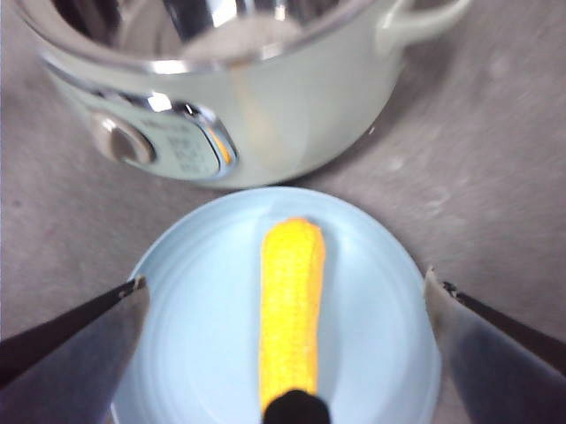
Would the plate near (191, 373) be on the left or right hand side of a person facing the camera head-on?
Right
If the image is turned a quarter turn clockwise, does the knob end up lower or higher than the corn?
Higher
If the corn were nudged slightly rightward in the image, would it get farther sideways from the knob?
Yes
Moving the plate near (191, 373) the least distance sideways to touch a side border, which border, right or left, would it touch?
Left
